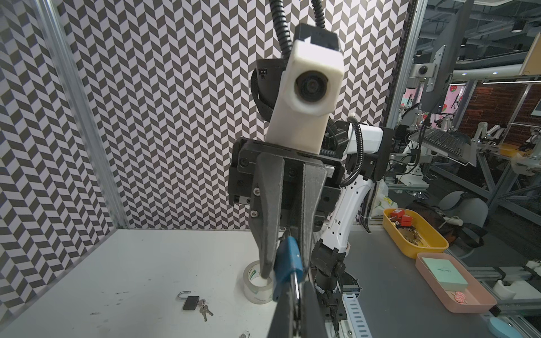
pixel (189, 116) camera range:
25.5 inches
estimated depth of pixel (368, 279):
23.7 inches
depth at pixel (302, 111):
5.0 inches
